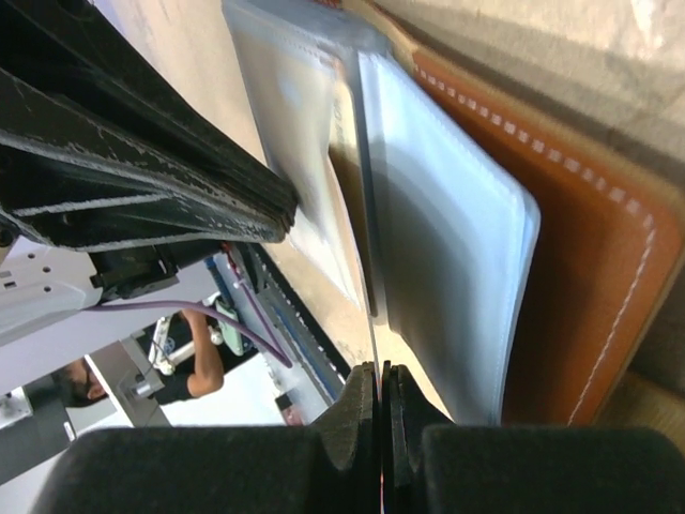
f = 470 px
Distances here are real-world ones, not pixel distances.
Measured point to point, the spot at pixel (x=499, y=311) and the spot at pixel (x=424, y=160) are 3.3 cm apart.
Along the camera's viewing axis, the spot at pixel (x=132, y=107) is 13.7 cm out.
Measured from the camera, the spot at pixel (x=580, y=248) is 6.7 cm away.
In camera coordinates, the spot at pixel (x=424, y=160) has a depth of 9.1 cm.
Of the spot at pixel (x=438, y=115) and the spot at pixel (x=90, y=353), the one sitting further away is the spot at pixel (x=90, y=353).
